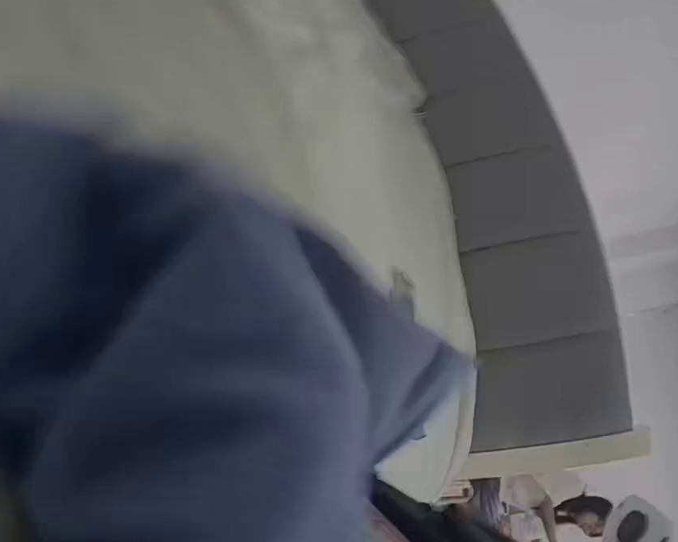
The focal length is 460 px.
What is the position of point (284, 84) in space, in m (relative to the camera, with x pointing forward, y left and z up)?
(0.247, 0.025, 0.105)

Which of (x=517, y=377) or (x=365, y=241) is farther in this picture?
(x=517, y=377)

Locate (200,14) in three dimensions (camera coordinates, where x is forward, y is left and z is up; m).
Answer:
(0.177, 0.052, 0.115)

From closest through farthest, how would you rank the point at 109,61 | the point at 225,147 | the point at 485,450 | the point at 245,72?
the point at 109,61, the point at 225,147, the point at 245,72, the point at 485,450

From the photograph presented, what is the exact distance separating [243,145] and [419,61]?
828 mm

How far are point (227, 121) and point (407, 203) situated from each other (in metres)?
0.36

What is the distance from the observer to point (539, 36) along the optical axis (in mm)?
1360

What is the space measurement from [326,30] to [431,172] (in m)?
0.36

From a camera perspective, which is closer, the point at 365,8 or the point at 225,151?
the point at 225,151

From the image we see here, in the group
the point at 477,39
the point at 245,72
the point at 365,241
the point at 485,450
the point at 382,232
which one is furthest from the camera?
the point at 477,39

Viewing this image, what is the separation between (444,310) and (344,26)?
355 millimetres

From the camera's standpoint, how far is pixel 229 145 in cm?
17.6

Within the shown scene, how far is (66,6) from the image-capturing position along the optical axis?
0.10 m

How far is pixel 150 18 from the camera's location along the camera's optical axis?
142mm

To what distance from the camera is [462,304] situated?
694 mm

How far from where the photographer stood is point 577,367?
27.21 inches

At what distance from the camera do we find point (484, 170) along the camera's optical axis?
0.80 m

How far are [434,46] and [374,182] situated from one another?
0.65 m

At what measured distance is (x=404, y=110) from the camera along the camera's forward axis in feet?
2.16

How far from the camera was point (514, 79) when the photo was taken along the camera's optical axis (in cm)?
82.1

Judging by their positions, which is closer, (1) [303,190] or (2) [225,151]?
(2) [225,151]

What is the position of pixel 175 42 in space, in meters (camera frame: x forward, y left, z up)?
(0.153, 0.056, 0.089)

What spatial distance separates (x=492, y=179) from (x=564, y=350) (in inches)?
12.02
